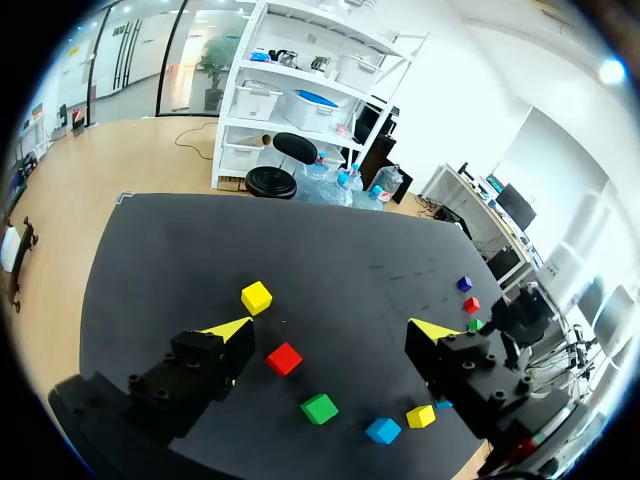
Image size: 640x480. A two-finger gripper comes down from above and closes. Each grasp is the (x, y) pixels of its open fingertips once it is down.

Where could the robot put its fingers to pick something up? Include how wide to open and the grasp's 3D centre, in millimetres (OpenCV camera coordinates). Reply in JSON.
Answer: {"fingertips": [[233, 296], [277, 309]], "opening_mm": 63, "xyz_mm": [-102, 81, 269]}

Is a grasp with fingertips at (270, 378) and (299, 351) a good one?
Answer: Yes

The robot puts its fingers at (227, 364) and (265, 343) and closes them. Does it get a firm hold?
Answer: No

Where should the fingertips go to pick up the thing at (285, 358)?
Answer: [[267, 346], [296, 375]]

